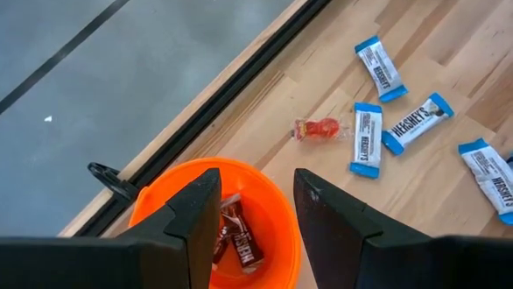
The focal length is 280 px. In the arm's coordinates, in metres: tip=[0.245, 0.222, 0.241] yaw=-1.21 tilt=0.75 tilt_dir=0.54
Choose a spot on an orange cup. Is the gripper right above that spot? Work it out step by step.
Orange cup: at (266, 207)
Spot straight below the gripper: (276, 219)
Offset right in the image ≈ -0.008 m
Offset up in the image ≈ 0.010 m
Image right, in the arm's axes = (cos(yaw), sin(yaw)) = (cos(-1.21), sin(-1.21)) = (0.353, -0.936)
Image up, in the arm's axes = (-sin(yaw), cos(yaw)) = (0.936, 0.353)
Move = offset right × image right + offset up × image up = -0.008 × (0.353, -0.936) + 0.010 × (0.936, 0.353) = (0.007, 0.011) m
New position = tip + move = (0.245, 0.222) + (0.007, 0.011) = (0.252, 0.233) m
Length of the move = √(0.007² + 0.011²) = 0.013 m
Lined up (within 0.02 m)? 0.013 < 0.02, so yes
